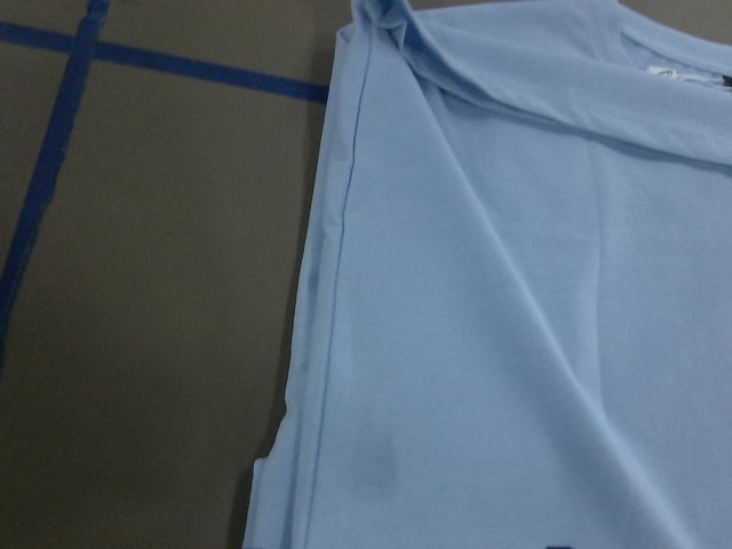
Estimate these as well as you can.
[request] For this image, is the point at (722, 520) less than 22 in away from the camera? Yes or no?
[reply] Yes
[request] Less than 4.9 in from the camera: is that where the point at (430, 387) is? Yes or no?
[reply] No
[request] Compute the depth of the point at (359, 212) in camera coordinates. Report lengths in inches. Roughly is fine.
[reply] 9 in
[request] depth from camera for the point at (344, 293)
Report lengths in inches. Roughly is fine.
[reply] 9 in
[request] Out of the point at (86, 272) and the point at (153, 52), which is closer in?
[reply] The point at (86, 272)
